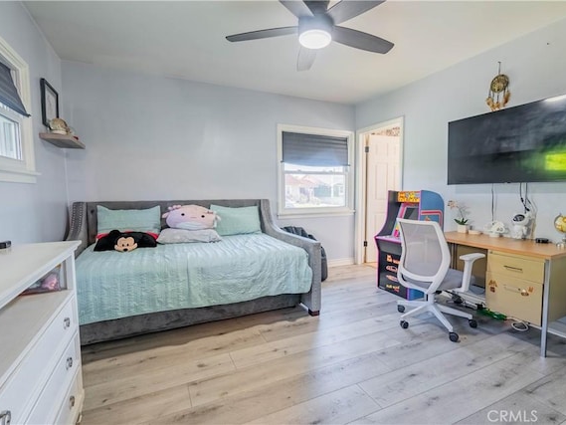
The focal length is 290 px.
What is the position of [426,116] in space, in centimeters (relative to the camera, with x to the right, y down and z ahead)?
(169, -112, 330)

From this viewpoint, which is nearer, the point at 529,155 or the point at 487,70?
the point at 529,155

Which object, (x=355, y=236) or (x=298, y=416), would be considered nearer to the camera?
(x=298, y=416)

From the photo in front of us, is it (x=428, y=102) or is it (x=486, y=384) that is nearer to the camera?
(x=486, y=384)

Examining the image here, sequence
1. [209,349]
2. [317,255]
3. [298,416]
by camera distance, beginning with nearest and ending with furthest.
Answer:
[298,416] < [209,349] < [317,255]

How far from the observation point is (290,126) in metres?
3.99

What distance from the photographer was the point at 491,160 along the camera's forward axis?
2507 mm

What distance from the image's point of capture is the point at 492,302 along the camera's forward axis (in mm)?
2186

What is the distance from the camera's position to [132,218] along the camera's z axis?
3.10 meters

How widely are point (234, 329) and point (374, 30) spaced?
2.77 m

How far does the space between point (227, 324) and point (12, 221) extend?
1.69m

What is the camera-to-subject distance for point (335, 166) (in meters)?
4.38

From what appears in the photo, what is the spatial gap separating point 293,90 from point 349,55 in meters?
1.10

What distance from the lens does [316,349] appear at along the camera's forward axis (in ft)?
6.89

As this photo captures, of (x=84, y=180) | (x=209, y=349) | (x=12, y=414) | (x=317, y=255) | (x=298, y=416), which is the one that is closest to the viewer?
(x=12, y=414)

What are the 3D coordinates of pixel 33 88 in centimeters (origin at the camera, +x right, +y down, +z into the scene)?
(-197, -98, 233)

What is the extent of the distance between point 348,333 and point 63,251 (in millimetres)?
2005

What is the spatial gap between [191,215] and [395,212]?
7.99ft

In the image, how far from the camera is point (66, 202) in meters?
3.05

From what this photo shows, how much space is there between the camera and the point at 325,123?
425 cm

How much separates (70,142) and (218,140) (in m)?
1.51

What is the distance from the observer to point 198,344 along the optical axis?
2211 mm

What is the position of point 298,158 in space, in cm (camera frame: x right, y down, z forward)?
(23, -77, 407)
